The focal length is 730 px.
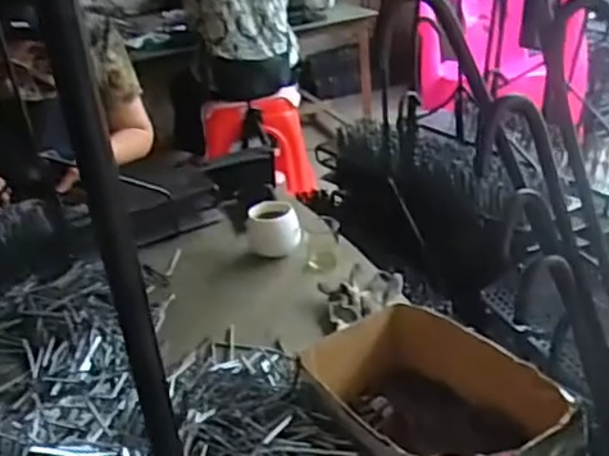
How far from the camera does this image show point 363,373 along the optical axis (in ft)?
3.072

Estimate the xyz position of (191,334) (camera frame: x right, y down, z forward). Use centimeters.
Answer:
(-17.0, 16.1, 109.5)

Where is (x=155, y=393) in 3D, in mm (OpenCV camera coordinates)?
(-46, 51, 224)

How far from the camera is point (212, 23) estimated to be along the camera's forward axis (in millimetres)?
2251

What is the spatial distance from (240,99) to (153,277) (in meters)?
1.248

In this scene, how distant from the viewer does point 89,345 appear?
1.054 metres

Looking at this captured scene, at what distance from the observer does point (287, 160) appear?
98.09 inches

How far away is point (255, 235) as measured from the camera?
4.112 feet

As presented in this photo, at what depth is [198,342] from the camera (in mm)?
1076

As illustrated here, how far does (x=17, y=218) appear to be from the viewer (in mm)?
1247

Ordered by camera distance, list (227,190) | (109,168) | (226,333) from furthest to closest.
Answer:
1. (227,190)
2. (226,333)
3. (109,168)

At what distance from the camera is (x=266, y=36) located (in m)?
2.318

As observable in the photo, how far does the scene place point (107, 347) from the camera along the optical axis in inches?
41.72

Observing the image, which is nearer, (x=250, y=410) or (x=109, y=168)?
(x=109, y=168)

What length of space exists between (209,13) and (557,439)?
181.4 cm

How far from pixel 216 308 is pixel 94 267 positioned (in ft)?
0.873

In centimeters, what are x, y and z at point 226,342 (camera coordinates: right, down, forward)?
(-11.5, 16.9, 107.2)

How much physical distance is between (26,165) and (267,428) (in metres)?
0.748

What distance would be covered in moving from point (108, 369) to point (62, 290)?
24.1cm

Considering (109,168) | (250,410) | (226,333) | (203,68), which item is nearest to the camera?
(109,168)

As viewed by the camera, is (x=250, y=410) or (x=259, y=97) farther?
(x=259, y=97)

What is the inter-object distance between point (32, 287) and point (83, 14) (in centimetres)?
57.4

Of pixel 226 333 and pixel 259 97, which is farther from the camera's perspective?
pixel 259 97
